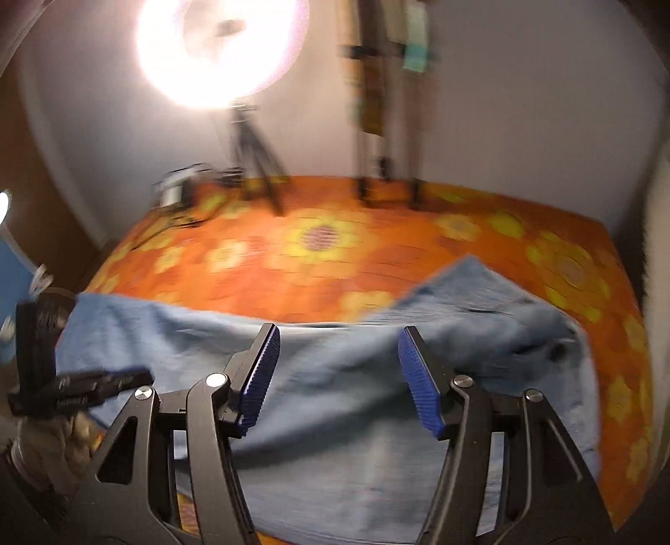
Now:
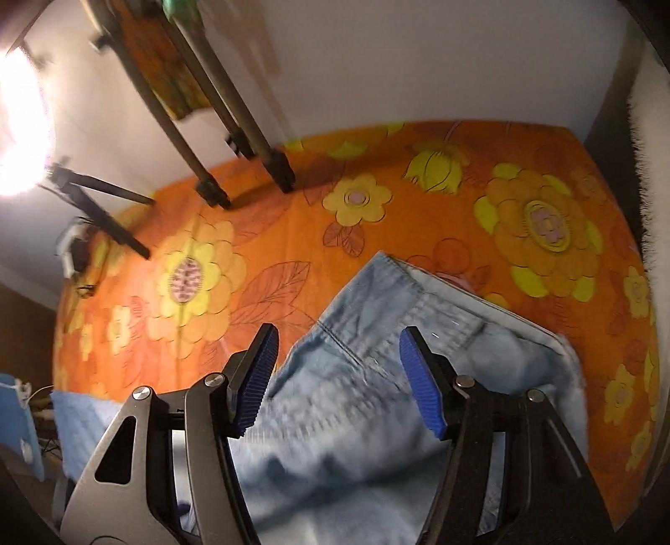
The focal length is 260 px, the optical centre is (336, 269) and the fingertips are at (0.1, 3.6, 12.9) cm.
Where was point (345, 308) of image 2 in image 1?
[447, 278]
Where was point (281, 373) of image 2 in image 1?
[396, 304]
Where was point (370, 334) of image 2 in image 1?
[460, 295]
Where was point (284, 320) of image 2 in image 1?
[402, 277]
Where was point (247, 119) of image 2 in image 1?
[406, 152]
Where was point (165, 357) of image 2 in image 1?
[280, 283]
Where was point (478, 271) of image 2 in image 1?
[525, 281]
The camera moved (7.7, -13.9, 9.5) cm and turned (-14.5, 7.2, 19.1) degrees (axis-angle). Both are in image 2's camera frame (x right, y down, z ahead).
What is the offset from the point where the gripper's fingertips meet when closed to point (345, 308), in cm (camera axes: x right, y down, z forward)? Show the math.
Same point in image 1: (447, 278)
Lens distortion: small
With the camera's turn undone = (447, 278) rotated by (14.5, -7.2, -19.1) degrees = (400, 182)
Shift in y = 182 − 308 = -126 px
Pixels from centre = 182 − 269 = -87 px
Depth = (focal length × move down − pixels from centre × move ahead) / shift = (260 × (-13.9) − (-87) × 9.5) / (-126) = (-3614 − (-826.5)) / (-126) = -2787.5 / (-126) = 22.1 cm
Right of the camera = (x − centre x) × depth / focal length = (345 − 336) × 22.1 / 260 = 0.8 cm
Down from the camera = (y − centre y) × depth / focal length = (308 − 269) × 22.1 / 260 = 3.3 cm
Offset = (right, down, depth) − fingertips = (0.8, 3.3, 22.1) − (0.1, 3.6, 12.9) = (0.7, -0.3, 9.2) cm
Between the fingers? no
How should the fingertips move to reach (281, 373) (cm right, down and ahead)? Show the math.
Same point in image 1: (396, 304)
Lens distortion: small
With the camera's turn undone = (396, 304) rotated by (14.5, -7.2, -19.1) degrees = (360, 223)
Shift in y = 223 − 373 = -150 px
Pixels from centre = 223 − 269 = -46 px
Depth = (focal length × move down − pixels from centre × move ahead) / shift = (260 × (-13.9) − (-46) × 9.5) / (-150) = (-3614 − (-437)) / (-150) = -3177 / (-150) = 21.2 cm
Right of the camera ≈ -4.8 cm
Down from the camera ≈ 9.1 cm
Offset = (right, down, depth) − fingertips = (-4.8, 9.1, 21.2) − (0.1, 3.6, 12.9) = (-4.9, 5.5, 8.3) cm
Between the fingers? no
